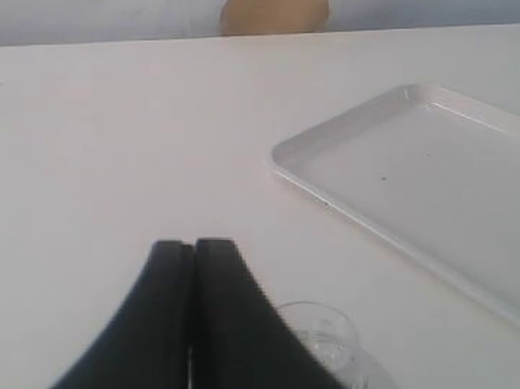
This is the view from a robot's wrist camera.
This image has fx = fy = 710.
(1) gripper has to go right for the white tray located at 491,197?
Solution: Yes.
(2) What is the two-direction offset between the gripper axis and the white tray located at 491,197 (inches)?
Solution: right by 7.6; down by 6.0
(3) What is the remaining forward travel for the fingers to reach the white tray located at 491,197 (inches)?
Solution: 11.8
